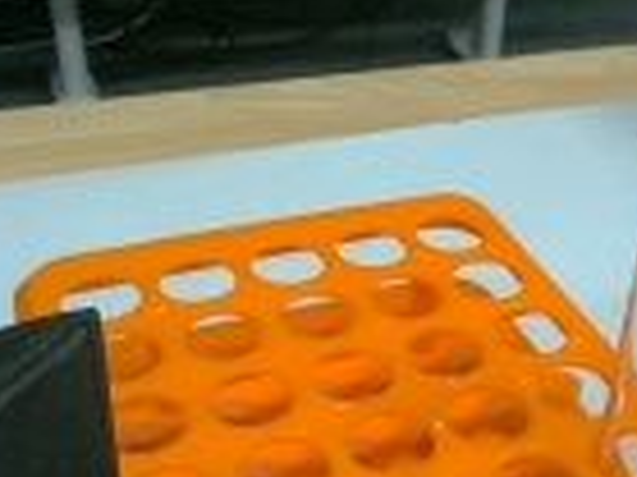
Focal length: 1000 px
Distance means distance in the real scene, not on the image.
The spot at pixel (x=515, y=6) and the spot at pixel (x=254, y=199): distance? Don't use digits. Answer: two hundred five centimetres
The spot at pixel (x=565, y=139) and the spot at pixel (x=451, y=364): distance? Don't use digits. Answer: twenty-two centimetres
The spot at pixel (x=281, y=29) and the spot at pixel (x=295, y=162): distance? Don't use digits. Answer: one hundred seventy-three centimetres
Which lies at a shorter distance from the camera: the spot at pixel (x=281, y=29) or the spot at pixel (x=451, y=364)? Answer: the spot at pixel (x=451, y=364)
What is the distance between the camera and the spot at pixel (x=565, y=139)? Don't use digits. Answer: forty-two centimetres
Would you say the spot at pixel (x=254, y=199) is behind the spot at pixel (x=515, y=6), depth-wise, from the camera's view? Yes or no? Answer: no
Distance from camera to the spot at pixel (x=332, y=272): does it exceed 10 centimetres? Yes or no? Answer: yes
